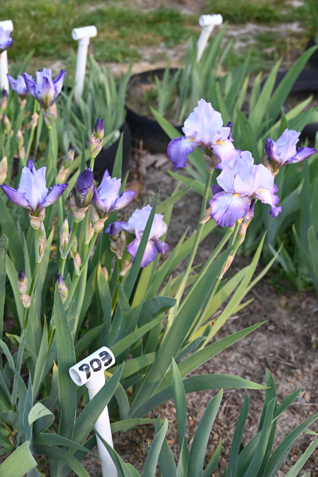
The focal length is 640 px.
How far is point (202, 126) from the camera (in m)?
1.068
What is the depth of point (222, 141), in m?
1.080
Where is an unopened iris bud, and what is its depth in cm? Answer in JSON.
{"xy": [82, 195], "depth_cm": 98.9}
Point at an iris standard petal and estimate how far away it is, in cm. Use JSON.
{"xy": [205, 124], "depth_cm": 106.5}
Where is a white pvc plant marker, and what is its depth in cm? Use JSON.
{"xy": [82, 56], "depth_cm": 197.1}
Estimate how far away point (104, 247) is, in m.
1.393
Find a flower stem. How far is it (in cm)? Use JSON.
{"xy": [24, 332], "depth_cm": 112.7}
